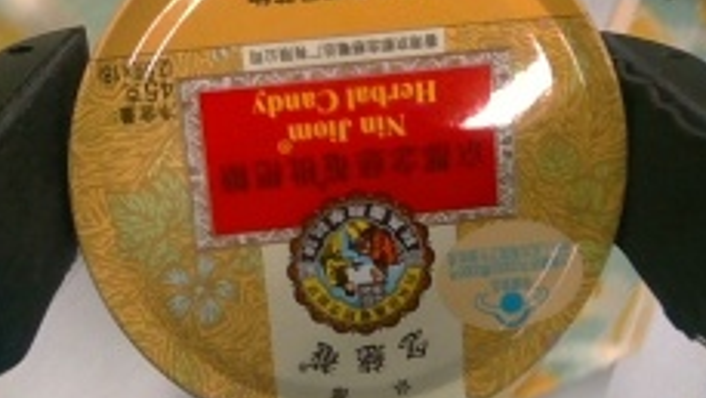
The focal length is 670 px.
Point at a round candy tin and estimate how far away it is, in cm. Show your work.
Location: (349, 131)
Edges: (72, 160), (624, 160)
Span in pixels = 624 - 72 = 552 px
Physical span ≈ 6.6 cm
Depth = focal length * physical span / span in pixels = 670 * 6.6 / 552 = 8.0 cm
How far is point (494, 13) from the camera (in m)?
0.08
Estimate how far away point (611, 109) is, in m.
0.08
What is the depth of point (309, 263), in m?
0.08
